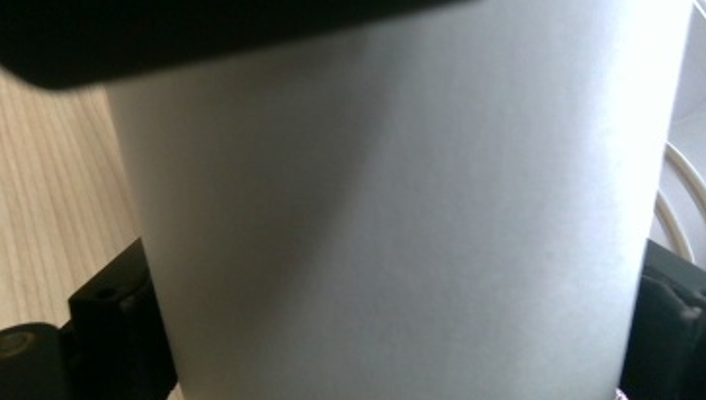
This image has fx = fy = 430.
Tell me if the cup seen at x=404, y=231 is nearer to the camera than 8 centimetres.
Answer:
yes
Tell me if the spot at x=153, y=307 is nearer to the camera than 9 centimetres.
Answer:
yes
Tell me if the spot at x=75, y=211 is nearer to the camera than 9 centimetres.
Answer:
no
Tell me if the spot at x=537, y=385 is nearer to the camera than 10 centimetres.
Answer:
yes
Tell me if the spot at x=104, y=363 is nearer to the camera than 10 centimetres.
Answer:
yes
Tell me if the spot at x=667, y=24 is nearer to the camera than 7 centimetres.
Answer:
yes
